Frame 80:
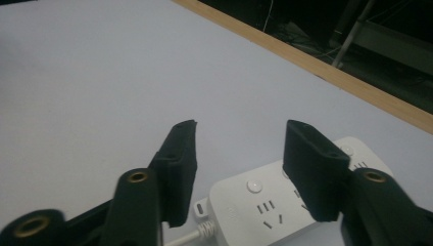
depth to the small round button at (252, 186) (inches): 8
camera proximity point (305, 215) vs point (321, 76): point (305, 215)
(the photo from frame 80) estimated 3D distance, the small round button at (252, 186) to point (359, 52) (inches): 83
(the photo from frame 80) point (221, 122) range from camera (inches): 12
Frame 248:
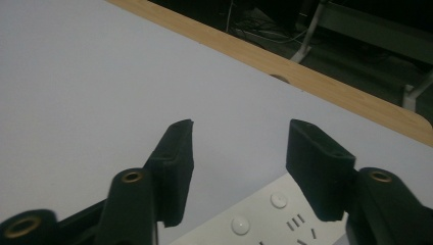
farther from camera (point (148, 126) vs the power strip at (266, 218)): point (148, 126)
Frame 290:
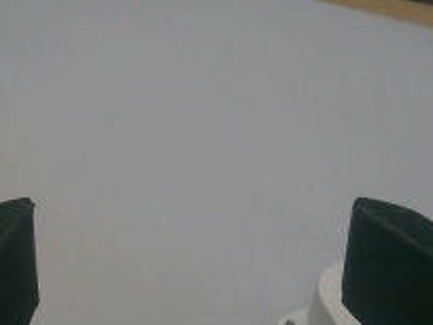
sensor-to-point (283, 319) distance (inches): 8
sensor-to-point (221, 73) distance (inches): 15
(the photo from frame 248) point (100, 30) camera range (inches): 16
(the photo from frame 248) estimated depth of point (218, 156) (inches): 10
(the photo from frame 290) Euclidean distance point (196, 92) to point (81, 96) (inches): 4
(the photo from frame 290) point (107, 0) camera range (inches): 20
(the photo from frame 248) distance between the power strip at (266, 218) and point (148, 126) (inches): 7
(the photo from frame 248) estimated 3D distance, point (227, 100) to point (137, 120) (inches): 5
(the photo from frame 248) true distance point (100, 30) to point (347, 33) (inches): 55
